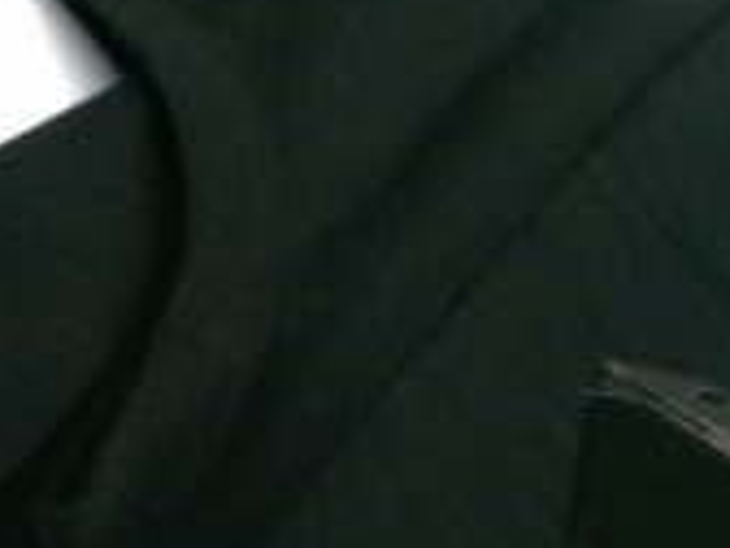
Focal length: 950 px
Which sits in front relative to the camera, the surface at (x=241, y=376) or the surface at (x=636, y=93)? The surface at (x=241, y=376) is closest.
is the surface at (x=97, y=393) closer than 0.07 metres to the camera No.
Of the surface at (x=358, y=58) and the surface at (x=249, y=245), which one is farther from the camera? I'd go with the surface at (x=358, y=58).
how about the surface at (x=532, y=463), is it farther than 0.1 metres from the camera Yes.
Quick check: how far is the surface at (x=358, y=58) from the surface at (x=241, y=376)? My estimate is 0.092 metres.
